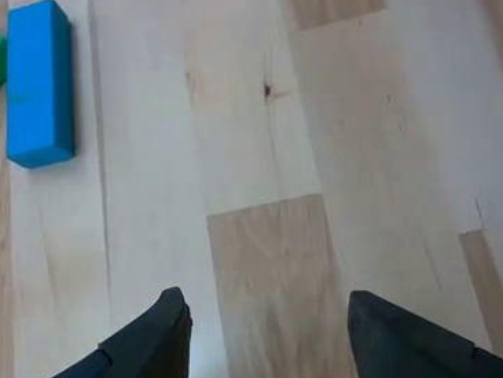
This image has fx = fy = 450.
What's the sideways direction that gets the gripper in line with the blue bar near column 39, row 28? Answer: left
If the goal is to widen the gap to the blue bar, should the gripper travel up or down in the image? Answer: down
